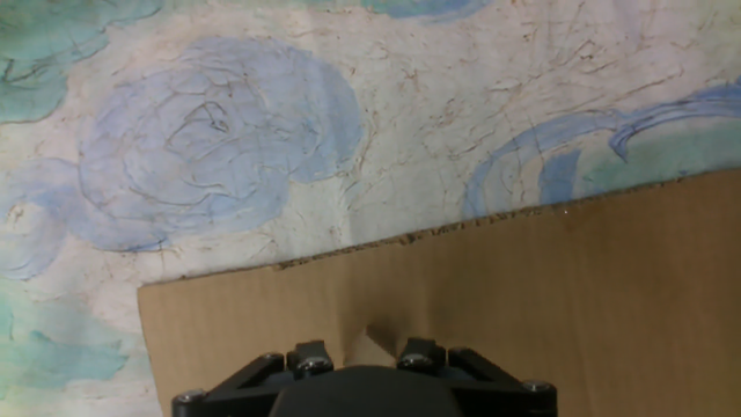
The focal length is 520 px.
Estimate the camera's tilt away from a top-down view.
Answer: 5°
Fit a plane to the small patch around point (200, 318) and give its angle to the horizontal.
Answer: 2°
